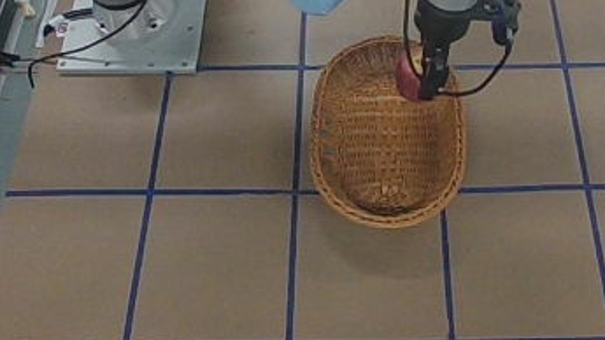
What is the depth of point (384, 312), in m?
0.966
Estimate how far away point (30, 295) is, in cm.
98.0
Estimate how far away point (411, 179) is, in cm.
105.1
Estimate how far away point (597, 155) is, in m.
1.086
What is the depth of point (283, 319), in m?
0.959
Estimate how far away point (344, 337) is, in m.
0.950
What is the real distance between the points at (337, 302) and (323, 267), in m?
0.057
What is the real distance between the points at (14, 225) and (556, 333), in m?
0.855
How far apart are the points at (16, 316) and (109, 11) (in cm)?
52.0
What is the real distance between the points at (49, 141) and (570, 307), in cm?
89.0
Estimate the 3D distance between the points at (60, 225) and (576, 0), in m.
0.999
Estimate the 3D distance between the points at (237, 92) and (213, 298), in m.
0.361
